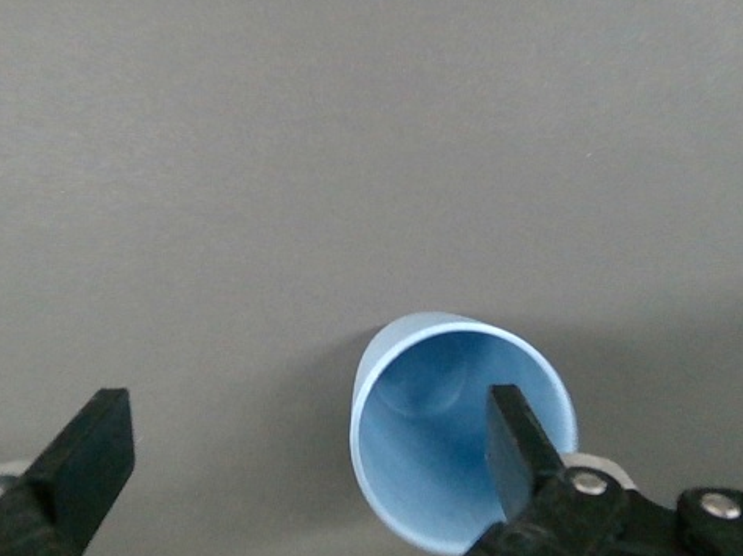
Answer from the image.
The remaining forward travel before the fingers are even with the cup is 14.5 centimeters.
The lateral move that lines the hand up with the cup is 5.0 centimeters to the right.
